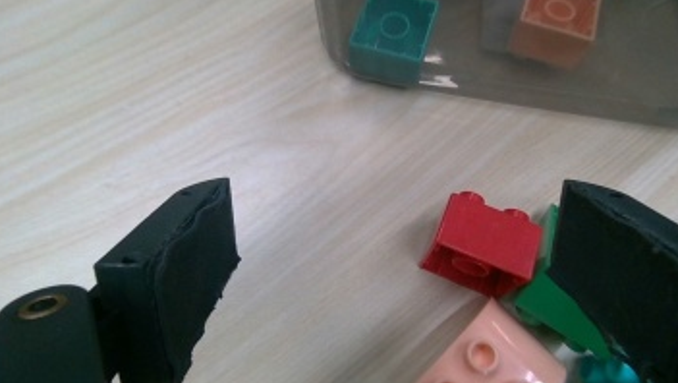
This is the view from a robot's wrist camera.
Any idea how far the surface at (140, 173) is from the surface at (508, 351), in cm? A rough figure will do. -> Straight line: 16 centimetres.
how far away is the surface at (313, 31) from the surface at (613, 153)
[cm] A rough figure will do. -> roughly 15 centimetres
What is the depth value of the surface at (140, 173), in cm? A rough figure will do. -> Somewhere near 18 centimetres.
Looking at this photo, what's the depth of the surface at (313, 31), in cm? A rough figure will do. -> 21 centimetres, roughly.
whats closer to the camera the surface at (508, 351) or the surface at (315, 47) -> I'd say the surface at (508, 351).
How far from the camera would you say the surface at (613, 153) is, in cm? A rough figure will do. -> 18 centimetres.
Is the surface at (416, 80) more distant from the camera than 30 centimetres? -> no
